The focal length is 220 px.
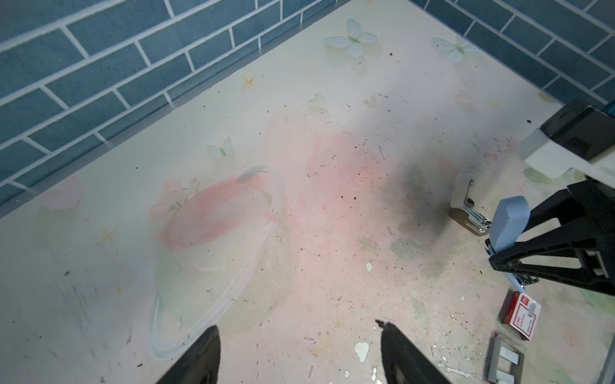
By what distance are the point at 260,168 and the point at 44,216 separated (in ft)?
1.007

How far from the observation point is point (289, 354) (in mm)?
271

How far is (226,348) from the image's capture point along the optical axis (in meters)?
0.268

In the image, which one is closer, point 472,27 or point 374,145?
point 374,145

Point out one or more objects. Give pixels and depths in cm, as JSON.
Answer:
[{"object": "blue stapler", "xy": [509, 226], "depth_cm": 20.1}, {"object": "grey stapler", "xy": [463, 202], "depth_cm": 32.6}]

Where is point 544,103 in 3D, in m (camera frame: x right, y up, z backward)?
(0.505, 0.203, -0.446)

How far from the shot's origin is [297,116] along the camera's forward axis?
392mm

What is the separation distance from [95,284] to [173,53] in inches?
13.39

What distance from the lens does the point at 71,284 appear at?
0.278m

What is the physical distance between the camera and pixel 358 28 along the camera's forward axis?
0.482 metres

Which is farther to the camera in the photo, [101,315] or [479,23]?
[479,23]

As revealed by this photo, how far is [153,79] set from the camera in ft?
1.168

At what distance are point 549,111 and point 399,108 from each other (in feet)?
1.040

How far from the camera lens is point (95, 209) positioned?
0.312 metres

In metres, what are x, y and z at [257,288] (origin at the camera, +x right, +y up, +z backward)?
(-0.056, -0.101, -0.292)

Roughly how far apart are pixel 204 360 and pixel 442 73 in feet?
1.955

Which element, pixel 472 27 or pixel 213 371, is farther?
pixel 472 27

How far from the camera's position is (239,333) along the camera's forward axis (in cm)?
27.4
